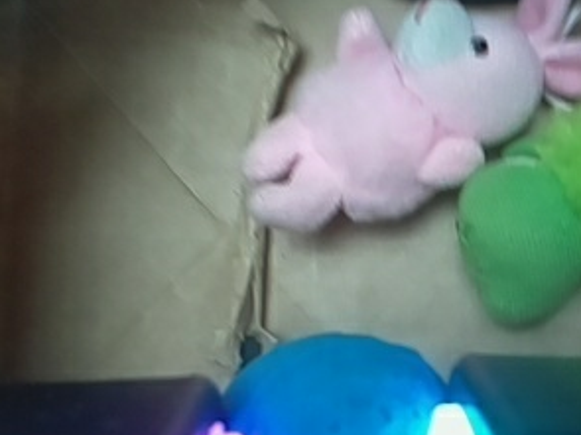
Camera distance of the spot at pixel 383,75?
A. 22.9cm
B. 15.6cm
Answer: B
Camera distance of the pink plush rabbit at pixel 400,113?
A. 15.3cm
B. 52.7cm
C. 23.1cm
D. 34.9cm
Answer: A
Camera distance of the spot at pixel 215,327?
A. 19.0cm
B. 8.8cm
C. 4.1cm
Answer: A
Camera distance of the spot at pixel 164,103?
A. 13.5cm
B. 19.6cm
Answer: B
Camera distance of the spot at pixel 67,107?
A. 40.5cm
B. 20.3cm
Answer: B
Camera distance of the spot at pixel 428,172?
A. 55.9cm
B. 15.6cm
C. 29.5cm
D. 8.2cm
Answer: B
